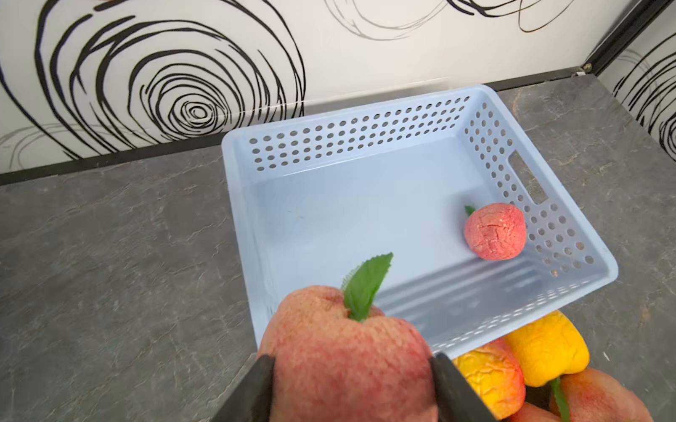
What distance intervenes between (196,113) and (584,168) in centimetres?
58.5

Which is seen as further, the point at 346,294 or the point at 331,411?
the point at 346,294

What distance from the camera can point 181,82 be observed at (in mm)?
354

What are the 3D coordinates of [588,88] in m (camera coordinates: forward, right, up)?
(0.514, 0.478, 0.220)

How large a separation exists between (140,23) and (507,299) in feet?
1.60

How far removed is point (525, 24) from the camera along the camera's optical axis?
450mm

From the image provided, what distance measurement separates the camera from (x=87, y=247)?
12.54 inches

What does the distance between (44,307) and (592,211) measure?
0.67 m

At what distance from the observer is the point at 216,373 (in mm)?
278

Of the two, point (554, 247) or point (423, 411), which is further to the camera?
point (554, 247)

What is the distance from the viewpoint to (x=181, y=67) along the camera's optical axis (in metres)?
0.34

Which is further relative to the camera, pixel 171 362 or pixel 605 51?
pixel 605 51

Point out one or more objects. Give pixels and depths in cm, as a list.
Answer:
- pink peach [348,370]: 8.2 cm

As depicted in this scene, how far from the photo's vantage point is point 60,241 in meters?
0.32

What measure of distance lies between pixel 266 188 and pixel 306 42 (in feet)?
0.60

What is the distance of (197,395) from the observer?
0.884 feet

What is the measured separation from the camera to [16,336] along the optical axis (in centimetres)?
27.9

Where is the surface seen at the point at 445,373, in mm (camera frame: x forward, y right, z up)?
(81, 31, -44)
